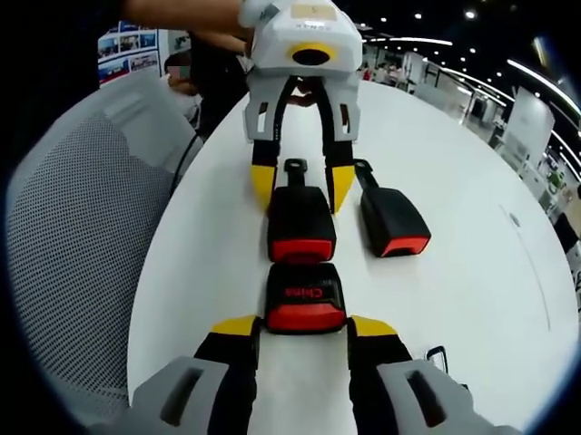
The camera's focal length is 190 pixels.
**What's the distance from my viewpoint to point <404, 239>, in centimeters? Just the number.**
14.1

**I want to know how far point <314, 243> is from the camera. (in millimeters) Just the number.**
137

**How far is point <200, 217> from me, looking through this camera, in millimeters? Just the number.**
189

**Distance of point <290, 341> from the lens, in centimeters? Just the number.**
11.8

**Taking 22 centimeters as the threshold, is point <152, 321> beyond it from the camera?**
No

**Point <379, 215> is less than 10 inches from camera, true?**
Yes

